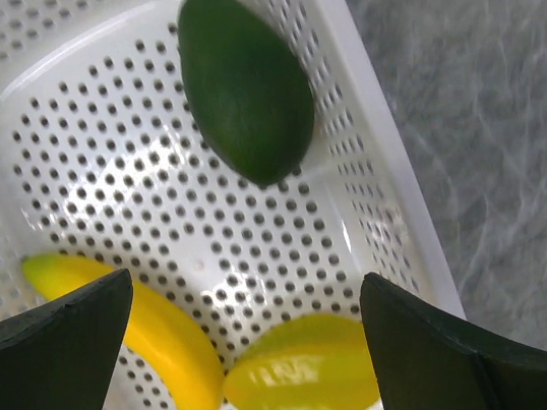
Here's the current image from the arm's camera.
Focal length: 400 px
the yellow banana at (143,330) offset from the fingertips along pointing direction ... 0.021 metres
depth of the dark green fruit at (248,86) ... 0.180 metres
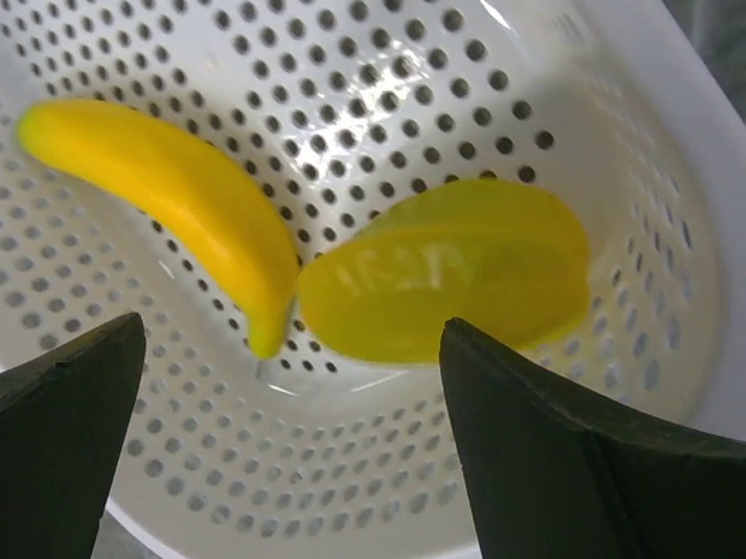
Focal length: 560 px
the banana at (170,194) offset from the fingertips along pointing direction ... 0.070 metres
